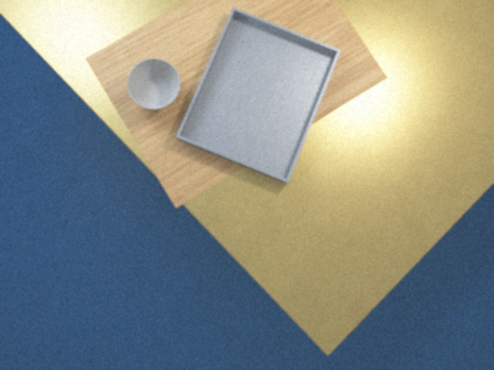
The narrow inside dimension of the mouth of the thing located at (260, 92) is 9.6 inches.
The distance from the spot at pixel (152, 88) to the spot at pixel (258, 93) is 9.1 inches.
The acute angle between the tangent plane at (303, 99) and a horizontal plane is 0 degrees.
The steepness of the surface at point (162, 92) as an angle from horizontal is 0 degrees.
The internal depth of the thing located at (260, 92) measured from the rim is 1.0 inches.
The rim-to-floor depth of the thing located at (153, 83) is 1.9 inches.
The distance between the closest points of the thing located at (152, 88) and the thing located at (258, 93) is 1.3 inches.
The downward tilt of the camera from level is 82 degrees.
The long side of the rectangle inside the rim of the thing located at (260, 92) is 12.0 inches.
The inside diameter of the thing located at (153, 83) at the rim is 4.2 inches.
